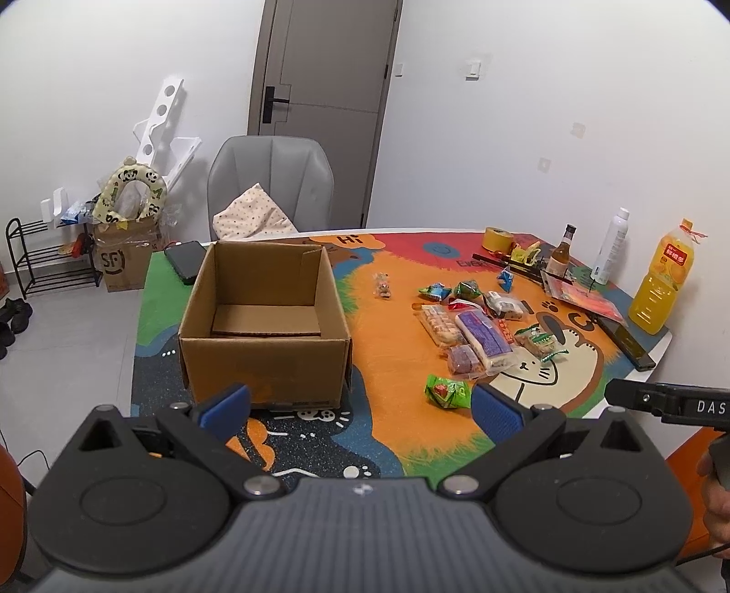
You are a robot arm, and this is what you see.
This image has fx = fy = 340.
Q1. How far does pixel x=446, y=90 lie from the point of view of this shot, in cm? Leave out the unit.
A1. 144.7

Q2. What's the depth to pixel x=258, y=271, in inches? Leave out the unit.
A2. 17.9

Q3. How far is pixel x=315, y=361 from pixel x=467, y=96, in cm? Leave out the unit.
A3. 156.7

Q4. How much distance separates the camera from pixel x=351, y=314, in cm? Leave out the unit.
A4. 51.2

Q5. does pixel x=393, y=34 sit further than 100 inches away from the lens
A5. No

